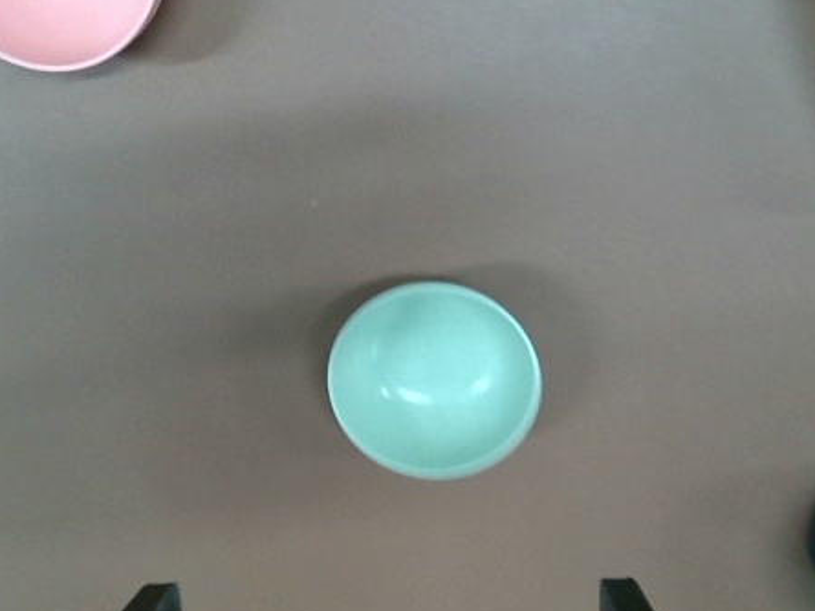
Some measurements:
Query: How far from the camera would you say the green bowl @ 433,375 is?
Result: Depth: 500 millimetres.
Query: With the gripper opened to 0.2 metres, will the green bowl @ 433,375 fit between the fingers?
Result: Yep.
